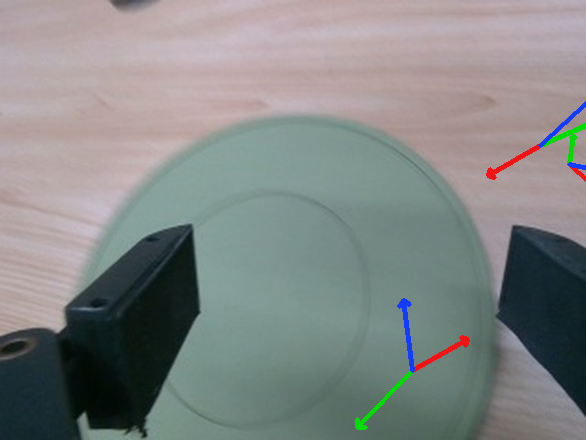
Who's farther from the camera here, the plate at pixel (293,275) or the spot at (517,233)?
The plate at pixel (293,275).
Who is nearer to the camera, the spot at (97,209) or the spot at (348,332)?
The spot at (348,332).
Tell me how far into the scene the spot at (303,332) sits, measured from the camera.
Roughly 13.4 centimetres.
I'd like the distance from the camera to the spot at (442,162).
Roughly 15.0 centimetres.
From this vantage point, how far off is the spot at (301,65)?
Roughly 19.1 centimetres.
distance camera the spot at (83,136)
Roughly 21.5 centimetres.
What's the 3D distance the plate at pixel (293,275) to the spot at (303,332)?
Roughly 2.0 centimetres.
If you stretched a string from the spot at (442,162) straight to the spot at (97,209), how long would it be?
Roughly 15.5 centimetres.
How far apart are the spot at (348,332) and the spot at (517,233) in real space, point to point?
Roughly 6.4 centimetres.
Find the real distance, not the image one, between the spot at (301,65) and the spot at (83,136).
Roughly 12.1 centimetres.
